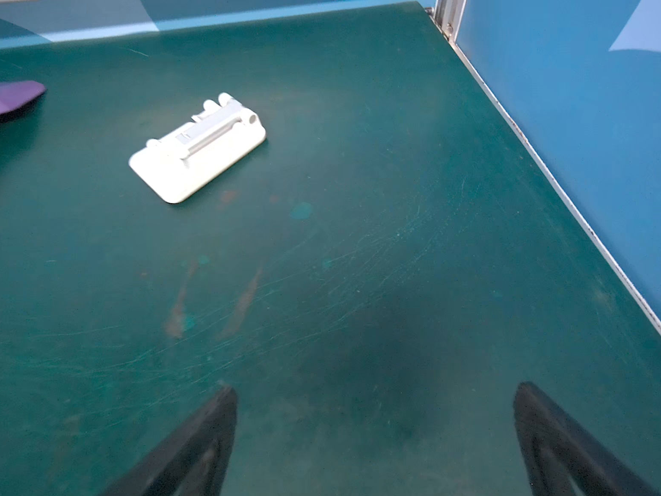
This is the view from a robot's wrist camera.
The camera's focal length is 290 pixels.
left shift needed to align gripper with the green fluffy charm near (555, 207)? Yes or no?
Not in view.

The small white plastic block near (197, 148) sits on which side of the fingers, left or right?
left

